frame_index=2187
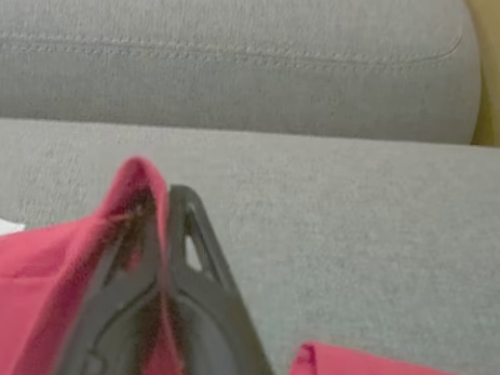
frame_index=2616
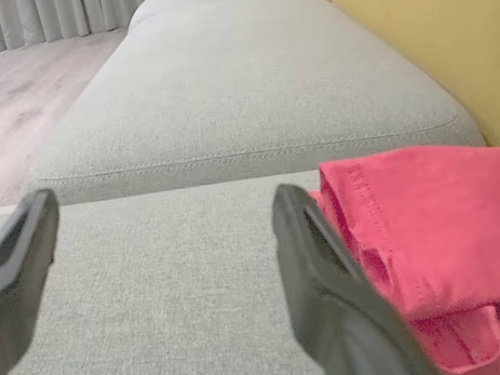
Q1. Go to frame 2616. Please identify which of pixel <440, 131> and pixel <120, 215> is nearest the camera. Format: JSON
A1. {"answer": "pixel <120, 215>"}

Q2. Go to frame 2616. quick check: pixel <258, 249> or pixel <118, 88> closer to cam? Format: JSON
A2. {"answer": "pixel <258, 249>"}

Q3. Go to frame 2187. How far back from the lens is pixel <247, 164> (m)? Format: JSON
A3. {"answer_m": 0.261}

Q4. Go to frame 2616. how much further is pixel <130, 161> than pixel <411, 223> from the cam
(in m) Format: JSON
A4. {"answer_m": 0.368}

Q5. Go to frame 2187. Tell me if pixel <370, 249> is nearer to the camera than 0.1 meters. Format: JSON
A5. {"answer": false}

